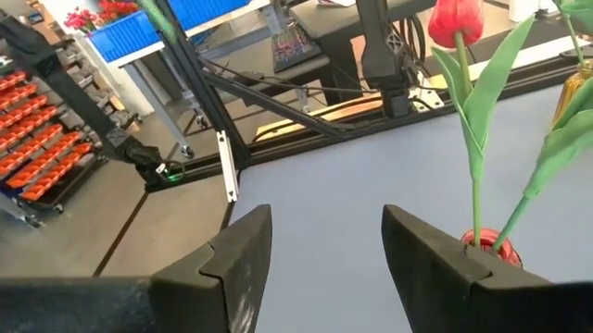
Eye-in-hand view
Which side edge of the image, right or left, would the red vase reach if pushed sideways along the longest route out? -> left
Which vertical edge of the picture, left or right, is furthest from the red vase? -> left
